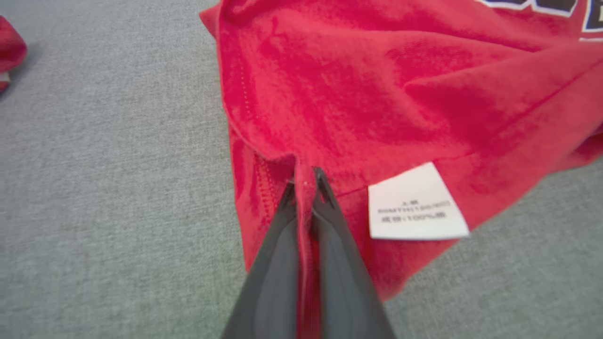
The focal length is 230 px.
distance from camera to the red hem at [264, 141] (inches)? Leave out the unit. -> 4.0
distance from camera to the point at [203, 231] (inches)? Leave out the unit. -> 3.7
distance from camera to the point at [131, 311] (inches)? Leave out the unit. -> 3.2
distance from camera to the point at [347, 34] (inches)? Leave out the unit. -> 4.2
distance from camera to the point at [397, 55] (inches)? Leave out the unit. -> 4.1
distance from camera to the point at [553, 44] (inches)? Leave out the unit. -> 4.5
